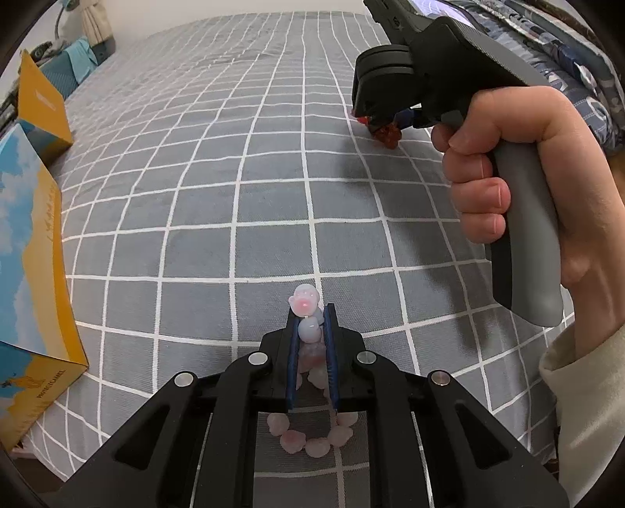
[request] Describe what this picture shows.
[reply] A black gripper holds a pale pink and white beaded bracelet over a grey checked cloth, while a hand on the right holds a grey and black handheld device and a yellow and blue box stands on the left.
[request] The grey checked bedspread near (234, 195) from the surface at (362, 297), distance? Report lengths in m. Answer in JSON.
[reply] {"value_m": 0.109}
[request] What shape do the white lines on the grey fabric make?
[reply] The white lines cross to form a grid of squares.
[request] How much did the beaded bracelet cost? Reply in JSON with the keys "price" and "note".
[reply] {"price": null, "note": "The photo doesn't show what the bracelet cost, so I can't tell."}
